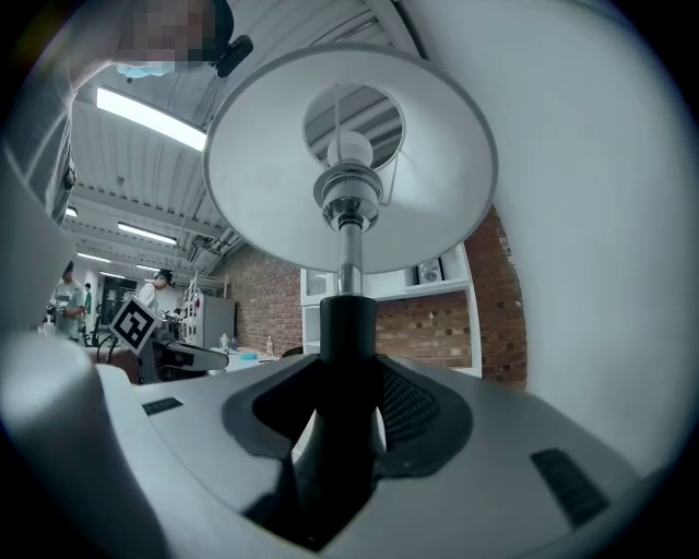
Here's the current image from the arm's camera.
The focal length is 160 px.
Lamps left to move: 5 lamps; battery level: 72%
I'd like the distance from the camera to the stem at [347, 361]. (in m)
Answer: 0.09 m
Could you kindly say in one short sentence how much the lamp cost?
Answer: Sorry, I can't tell the lamp's price from the photo.
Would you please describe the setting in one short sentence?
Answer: It appears to be an indoor workshop or lab with strip lights on the ceiling and people working in the background.
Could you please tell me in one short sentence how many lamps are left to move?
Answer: There are 5 lamps left to move.
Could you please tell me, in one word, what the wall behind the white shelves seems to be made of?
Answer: Brick
